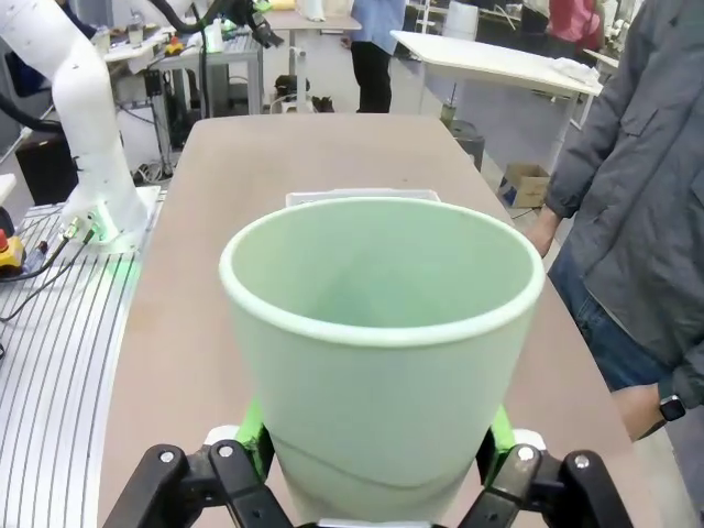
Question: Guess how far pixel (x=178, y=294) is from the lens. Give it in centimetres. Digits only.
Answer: 48.6

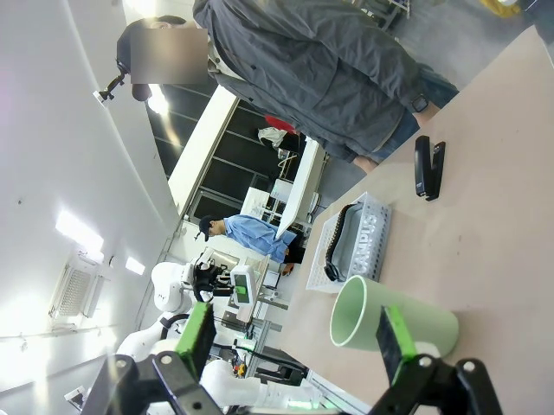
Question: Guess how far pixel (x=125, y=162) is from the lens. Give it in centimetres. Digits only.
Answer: 303.4

